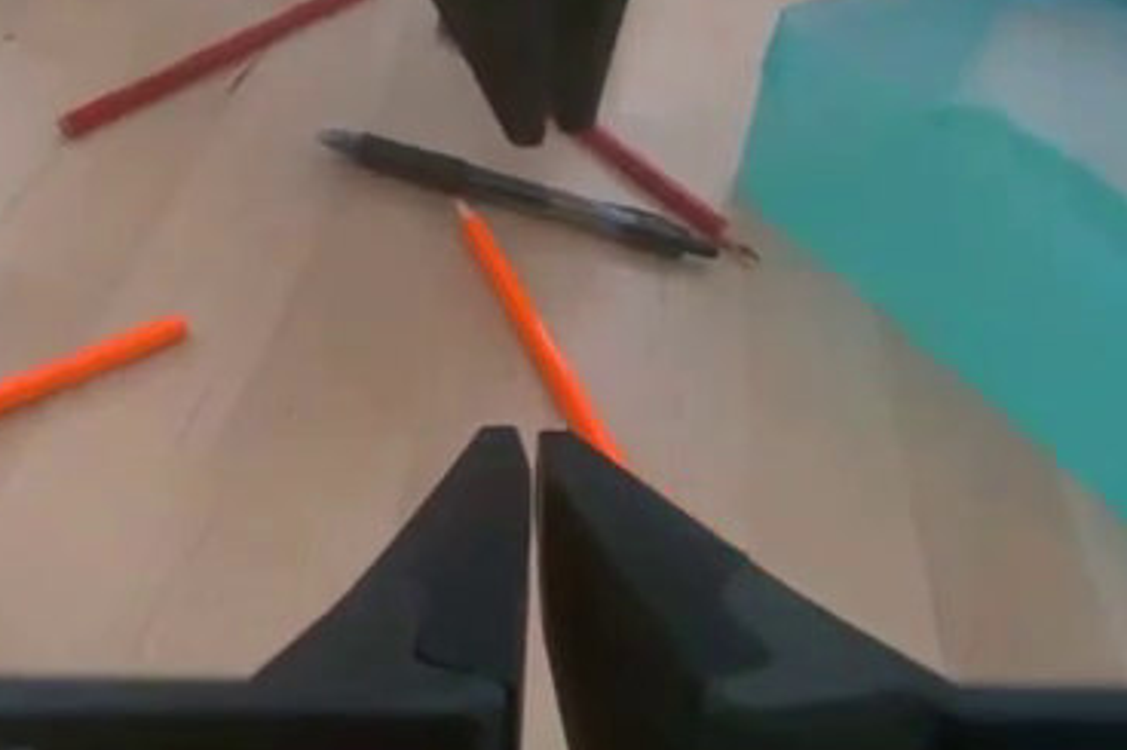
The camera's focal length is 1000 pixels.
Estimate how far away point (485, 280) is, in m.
0.321
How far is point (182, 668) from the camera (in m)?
0.215
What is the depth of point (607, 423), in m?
0.284
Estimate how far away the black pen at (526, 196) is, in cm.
35.3
